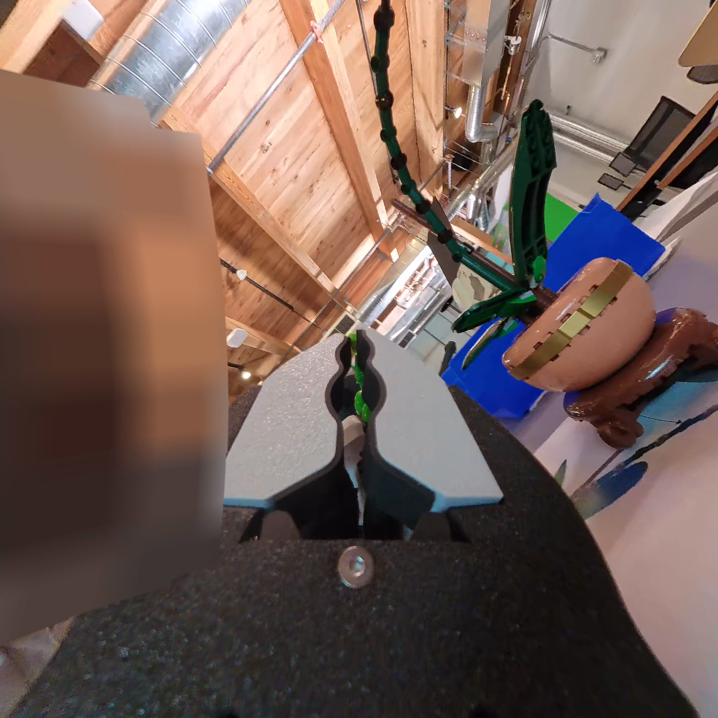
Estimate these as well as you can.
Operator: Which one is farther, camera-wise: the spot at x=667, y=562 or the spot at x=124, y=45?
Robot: The spot at x=124, y=45.
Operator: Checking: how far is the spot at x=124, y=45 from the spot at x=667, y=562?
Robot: About 217.4 cm.
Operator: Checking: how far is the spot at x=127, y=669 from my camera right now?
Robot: About 3.9 cm.
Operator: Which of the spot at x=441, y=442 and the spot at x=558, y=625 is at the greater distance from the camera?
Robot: The spot at x=441, y=442.
